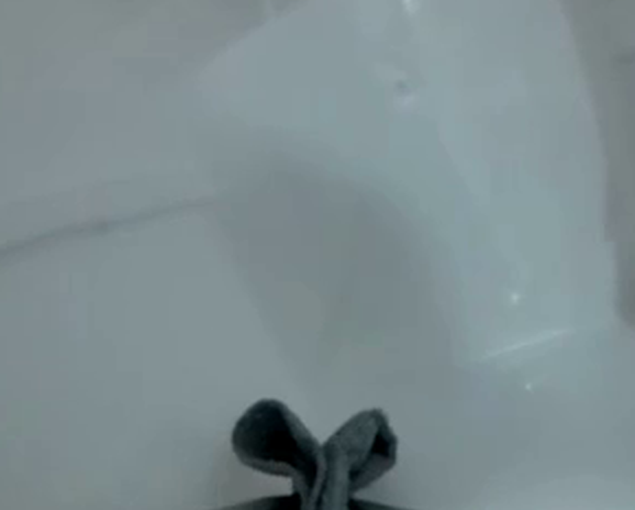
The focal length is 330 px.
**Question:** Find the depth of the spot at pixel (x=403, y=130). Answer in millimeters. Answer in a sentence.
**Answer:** The camera is separated from the spot at pixel (x=403, y=130) by 142 millimeters.

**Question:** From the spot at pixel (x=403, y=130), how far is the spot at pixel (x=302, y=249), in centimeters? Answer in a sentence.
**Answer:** In the real scene, the spot at pixel (x=403, y=130) and the spot at pixel (x=302, y=249) are separated by 7.0 centimeters, point to point.

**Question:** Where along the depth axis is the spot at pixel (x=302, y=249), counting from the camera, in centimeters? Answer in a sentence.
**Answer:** Relative to the camera, the spot at pixel (x=302, y=249) sits at a depth of 15.8 centimeters.

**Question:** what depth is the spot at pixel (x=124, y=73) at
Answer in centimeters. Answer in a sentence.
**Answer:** The spot at pixel (x=124, y=73) is at a depth of 14.1 centimeters.

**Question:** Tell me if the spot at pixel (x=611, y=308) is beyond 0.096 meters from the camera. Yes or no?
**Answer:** Yes.

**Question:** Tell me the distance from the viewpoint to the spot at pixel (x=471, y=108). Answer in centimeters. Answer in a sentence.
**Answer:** The spot at pixel (x=471, y=108) is at a depth of 13.5 centimeters.

